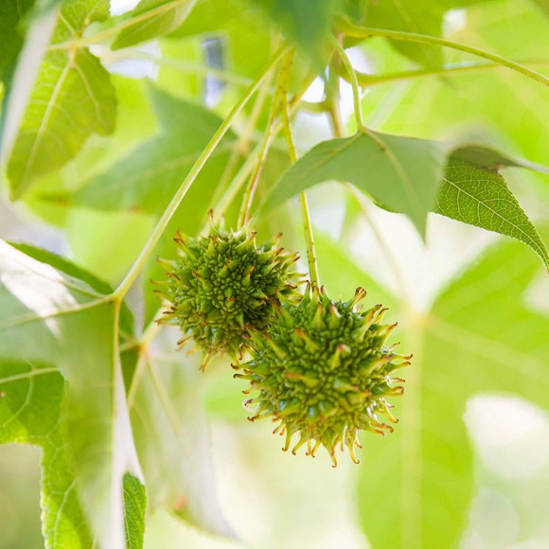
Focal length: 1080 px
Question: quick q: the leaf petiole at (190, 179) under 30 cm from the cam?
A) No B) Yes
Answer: B

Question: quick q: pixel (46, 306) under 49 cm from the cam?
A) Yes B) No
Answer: A

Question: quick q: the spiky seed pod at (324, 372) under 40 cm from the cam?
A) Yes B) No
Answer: A

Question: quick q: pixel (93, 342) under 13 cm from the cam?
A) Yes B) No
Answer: B

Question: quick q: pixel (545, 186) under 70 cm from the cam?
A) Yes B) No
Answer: A

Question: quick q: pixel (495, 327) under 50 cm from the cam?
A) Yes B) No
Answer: A

